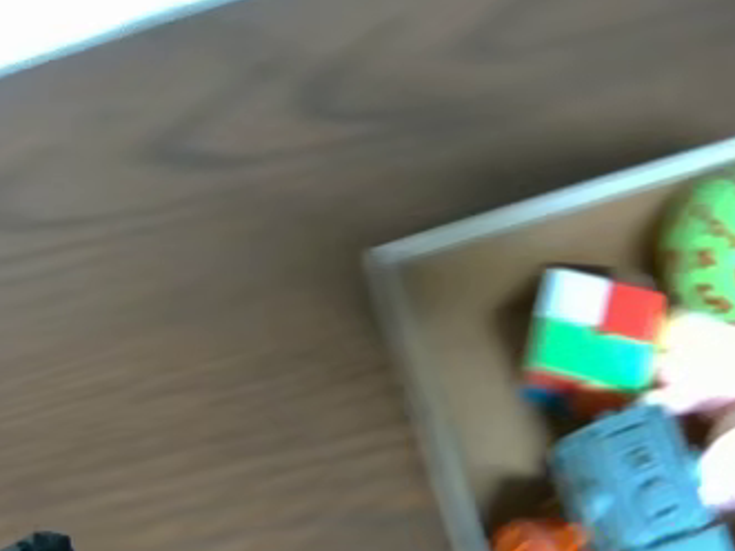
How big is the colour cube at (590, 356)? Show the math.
True span: about 6.2 cm
Edge pixels: (580, 411), (605, 278)
Span in the image = sqrt((605 - 580)^2 + (411 - 278)^2) = 135 px
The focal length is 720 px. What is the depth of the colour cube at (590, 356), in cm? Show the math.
Depth = focal length * true span / span in the image = 720 * 6.2 / 135 = 33.1 cm
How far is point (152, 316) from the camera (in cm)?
39.1
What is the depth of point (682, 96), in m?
0.416
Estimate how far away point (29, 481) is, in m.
0.363
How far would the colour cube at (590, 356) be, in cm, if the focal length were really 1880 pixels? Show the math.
Depth = focal length * true span / span in the image = 1880 * 6.2 / 135 = 86.3 cm
